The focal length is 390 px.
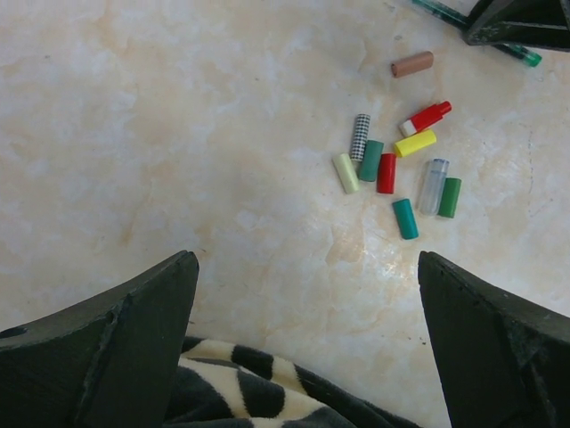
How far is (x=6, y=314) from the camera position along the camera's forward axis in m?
0.30

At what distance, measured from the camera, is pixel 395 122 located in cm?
29.7

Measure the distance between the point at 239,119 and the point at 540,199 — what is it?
0.25 metres

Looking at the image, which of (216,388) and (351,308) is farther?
(351,308)

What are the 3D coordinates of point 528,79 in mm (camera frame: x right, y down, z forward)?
(195, -107, 295)

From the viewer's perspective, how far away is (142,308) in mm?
102

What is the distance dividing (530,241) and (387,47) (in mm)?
191

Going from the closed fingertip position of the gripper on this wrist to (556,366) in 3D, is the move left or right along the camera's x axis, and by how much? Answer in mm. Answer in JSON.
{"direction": "right", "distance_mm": 40}

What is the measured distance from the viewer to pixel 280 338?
0.978ft

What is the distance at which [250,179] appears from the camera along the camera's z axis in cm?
29.8

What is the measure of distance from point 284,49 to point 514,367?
27.6cm

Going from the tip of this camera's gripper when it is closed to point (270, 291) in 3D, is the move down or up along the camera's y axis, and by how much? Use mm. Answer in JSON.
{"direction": "down", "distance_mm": 40}

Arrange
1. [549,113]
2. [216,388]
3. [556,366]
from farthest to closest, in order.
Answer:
[549,113] > [216,388] > [556,366]

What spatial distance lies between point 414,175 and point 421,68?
0.271 feet

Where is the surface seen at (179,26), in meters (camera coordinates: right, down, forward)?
(-0.081, -0.144, 0.299)

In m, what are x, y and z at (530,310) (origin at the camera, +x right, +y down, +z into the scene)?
(0.058, 0.023, 0.087)

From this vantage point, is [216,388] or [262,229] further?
[262,229]

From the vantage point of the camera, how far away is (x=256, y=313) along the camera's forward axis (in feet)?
0.98

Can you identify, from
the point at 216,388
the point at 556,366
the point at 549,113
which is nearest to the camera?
the point at 556,366

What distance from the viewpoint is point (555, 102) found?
29.4 cm

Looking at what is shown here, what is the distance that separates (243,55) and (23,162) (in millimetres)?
186

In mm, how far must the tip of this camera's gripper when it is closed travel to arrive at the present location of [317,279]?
153

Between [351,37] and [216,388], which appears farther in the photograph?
[351,37]

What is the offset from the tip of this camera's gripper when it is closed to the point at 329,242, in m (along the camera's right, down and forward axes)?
(0.026, 0.002, 0.148)

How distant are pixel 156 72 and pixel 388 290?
0.25 m

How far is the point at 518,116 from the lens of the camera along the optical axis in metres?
0.29

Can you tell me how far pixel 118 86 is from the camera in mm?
300
